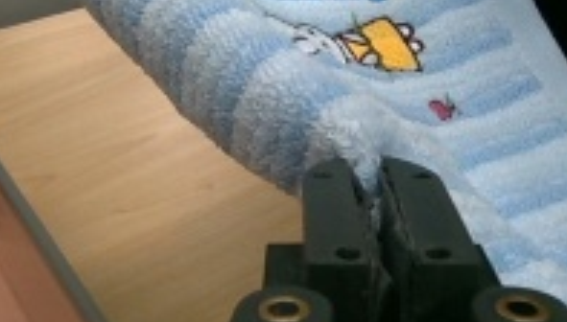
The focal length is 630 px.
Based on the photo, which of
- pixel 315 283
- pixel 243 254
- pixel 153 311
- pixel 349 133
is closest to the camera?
pixel 315 283

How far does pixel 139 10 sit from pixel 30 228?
0.384ft

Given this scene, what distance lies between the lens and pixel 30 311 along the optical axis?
0.285 m

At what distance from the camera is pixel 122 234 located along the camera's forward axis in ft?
1.156

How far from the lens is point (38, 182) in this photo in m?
0.379

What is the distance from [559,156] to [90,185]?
280 mm

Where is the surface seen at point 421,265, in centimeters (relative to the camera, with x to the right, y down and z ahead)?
(1.7, 1.3, 7.7)

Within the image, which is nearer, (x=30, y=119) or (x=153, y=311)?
(x=153, y=311)

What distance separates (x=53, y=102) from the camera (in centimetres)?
44.1

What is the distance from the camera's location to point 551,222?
174 mm

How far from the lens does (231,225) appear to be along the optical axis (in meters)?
0.363

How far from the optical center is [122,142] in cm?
41.3

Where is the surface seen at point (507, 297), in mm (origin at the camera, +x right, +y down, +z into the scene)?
(26, 16, 71)

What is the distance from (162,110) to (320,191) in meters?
0.358

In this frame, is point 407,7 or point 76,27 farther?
point 76,27

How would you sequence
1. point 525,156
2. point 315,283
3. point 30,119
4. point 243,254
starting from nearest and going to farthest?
1. point 315,283
2. point 525,156
3. point 243,254
4. point 30,119

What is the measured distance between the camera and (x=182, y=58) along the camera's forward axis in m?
0.147

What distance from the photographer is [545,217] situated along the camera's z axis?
175 millimetres

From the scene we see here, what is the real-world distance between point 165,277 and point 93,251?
0.044 meters

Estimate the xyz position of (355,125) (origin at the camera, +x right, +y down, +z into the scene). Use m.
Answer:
(0.014, -0.007, 0.121)

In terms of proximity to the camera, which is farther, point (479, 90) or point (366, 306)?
point (479, 90)

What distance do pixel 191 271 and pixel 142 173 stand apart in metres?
0.084
